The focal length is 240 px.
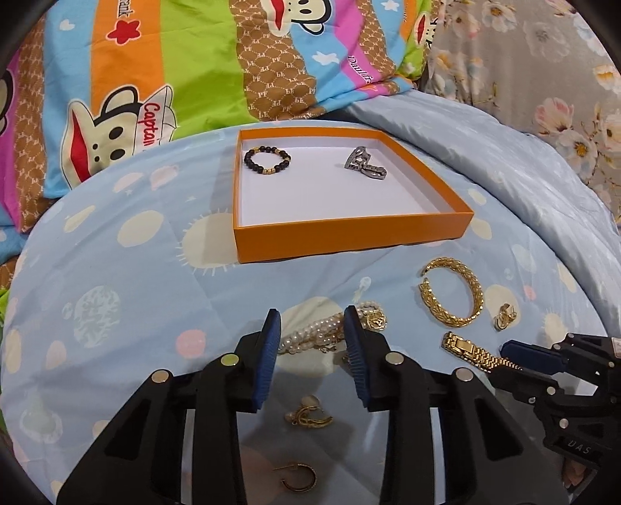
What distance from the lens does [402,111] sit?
423mm

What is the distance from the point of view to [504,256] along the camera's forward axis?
193 mm

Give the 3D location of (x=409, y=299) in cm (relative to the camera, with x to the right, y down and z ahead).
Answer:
(6.8, 3.2, 15.2)

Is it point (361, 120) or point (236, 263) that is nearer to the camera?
point (236, 263)

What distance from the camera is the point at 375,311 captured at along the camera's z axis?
0.469ft

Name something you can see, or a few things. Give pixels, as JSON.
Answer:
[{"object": "white pearl strand bracelet", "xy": [322, 336]}]

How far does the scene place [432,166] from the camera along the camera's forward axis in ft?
1.057

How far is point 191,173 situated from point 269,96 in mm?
232

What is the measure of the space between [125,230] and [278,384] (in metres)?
0.189

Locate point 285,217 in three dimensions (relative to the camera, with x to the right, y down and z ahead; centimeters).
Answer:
(-2.1, -3.0, 20.1)

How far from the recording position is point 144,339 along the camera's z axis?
0.372 feet

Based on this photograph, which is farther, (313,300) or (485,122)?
(485,122)

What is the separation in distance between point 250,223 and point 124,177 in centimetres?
21.1

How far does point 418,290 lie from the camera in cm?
15.7

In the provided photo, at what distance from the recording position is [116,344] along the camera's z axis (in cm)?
10.6

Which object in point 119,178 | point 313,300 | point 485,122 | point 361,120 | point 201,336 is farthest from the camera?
point 485,122

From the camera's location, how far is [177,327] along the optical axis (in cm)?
12.4

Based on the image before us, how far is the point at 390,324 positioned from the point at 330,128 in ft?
0.894
